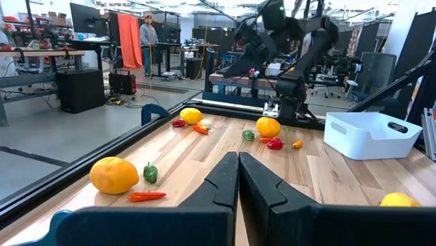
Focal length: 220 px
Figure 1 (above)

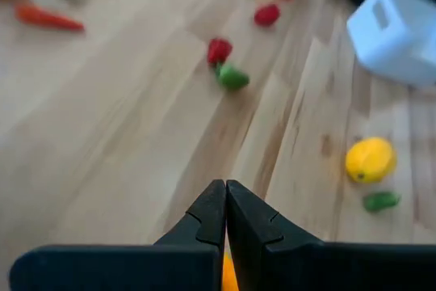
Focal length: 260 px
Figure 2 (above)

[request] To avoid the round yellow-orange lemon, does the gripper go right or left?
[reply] left
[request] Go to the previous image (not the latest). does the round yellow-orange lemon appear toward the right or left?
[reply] left
